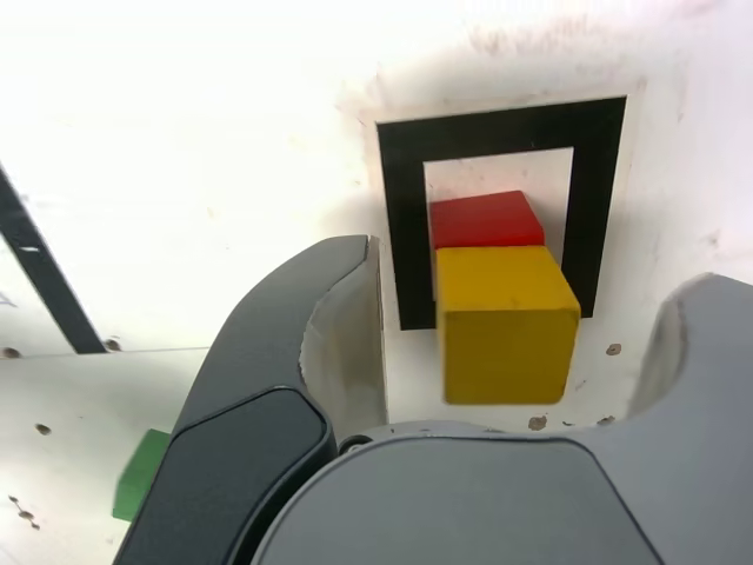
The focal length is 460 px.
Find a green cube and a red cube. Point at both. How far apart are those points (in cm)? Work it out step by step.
Green cube: pixel (140, 474), depth ≈ 27.2 cm
Red cube: pixel (484, 219), depth ≈ 18.1 cm
Difference across the image ≈ 23.0 cm
Depth difference = 27.2 - 18.1 = 9.1 cm
Straight-line distance = √(difference across the image² + depth difference²) = √(23.0² + 9.1²) = 24.7 cm
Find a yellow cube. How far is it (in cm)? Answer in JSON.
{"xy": [506, 320], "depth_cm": 13.5}
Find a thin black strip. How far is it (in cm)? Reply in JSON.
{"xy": [42, 266], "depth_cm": 23.3}
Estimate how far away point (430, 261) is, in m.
0.219
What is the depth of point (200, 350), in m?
0.258
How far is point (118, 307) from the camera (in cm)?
24.5
